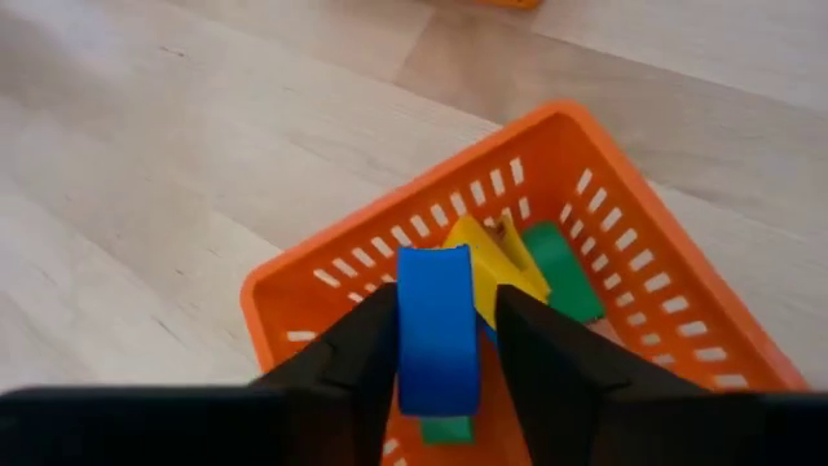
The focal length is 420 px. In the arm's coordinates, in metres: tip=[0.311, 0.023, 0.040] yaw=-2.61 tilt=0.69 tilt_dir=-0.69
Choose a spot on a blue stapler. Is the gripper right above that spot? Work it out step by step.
Blue stapler: pixel (436, 329)
Spot straight below the gripper: (452, 304)
Error right in the image ≈ 0.001 m
Error up in the image ≈ -0.008 m
Image right, in the arm's axes = (cos(yaw), sin(yaw)) = (cos(-2.61), sin(-2.61)) = (-0.862, -0.507)
Image up, in the arm's axes = (-sin(yaw), cos(yaw)) = (0.507, -0.862)
Move = error right × image right + error up × image up = 0.001 × (-0.862, -0.507) + (-0.008) × (0.507, -0.862) = (-0.005, 0.006) m
New position = tip + move = (0.311, 0.023) + (-0.005, 0.006) = (0.306, 0.029) m
Distance to move = √((-0.005)² + 0.006²) = 0.008 m
Lined up (within 0.02 m)? 0.008 < 0.02, so yes
